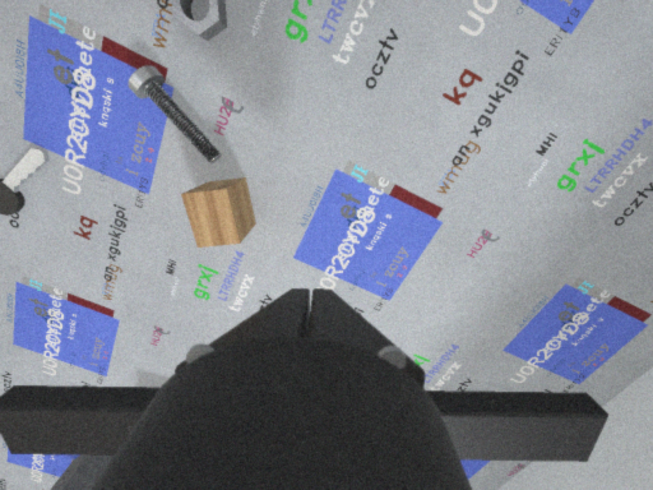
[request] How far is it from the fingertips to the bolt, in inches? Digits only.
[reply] 4.9
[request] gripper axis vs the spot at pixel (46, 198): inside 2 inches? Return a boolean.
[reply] false
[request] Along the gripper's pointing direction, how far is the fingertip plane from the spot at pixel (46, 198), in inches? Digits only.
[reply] 2.9
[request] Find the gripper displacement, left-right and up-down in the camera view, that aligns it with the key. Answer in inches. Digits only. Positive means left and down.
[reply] (6.5, -1.4)
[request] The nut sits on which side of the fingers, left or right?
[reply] left
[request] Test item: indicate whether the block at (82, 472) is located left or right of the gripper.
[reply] left
